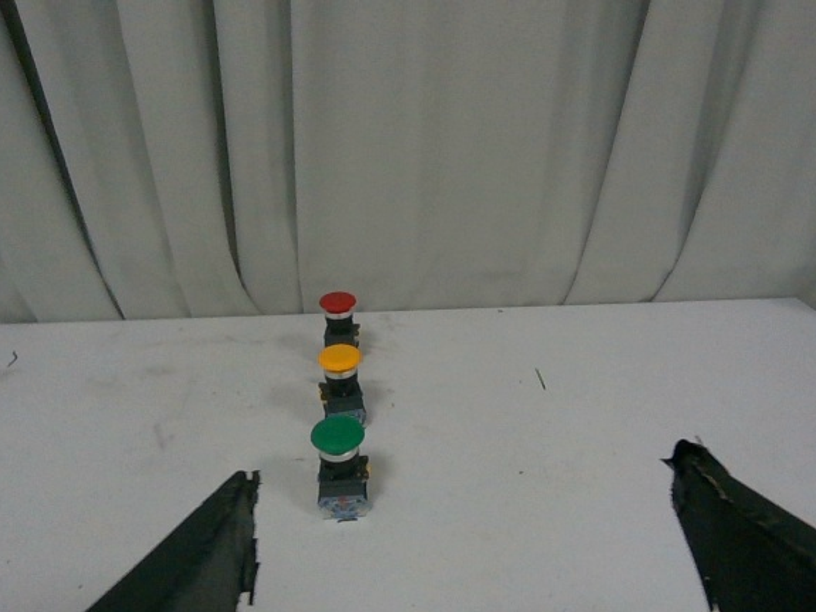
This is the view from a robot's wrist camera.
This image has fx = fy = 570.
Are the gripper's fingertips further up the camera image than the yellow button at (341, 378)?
No.

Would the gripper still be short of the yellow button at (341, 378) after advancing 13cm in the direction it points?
Yes.

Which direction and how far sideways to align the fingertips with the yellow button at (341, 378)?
Left by 0.06m.

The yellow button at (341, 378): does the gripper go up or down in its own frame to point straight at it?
Down.

